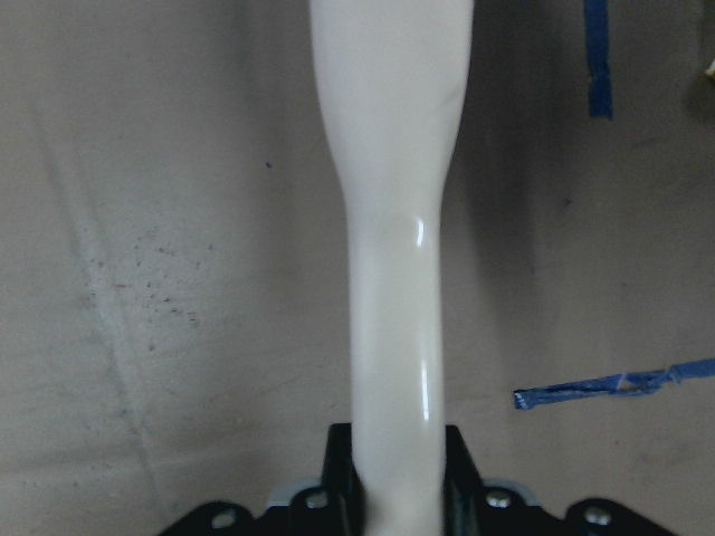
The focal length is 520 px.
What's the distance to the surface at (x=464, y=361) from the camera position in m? roughly 0.26 m
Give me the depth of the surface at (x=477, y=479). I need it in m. roughly 0.12 m
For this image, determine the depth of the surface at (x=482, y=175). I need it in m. roughly 0.24 m
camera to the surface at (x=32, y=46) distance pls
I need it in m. roughly 0.22 m
